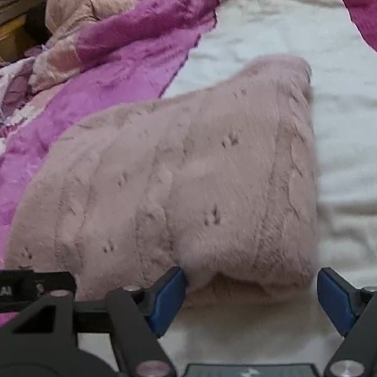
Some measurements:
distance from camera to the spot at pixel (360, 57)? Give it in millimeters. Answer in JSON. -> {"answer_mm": 323}
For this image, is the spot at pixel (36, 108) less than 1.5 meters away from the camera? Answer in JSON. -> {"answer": true}
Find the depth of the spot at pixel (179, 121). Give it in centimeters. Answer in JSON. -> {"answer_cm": 23.1}
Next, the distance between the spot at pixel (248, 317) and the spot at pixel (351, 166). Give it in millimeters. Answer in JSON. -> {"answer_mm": 115}
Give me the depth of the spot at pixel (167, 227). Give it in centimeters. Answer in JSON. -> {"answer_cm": 17.0}
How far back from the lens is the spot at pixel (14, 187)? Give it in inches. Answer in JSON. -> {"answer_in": 16.5}
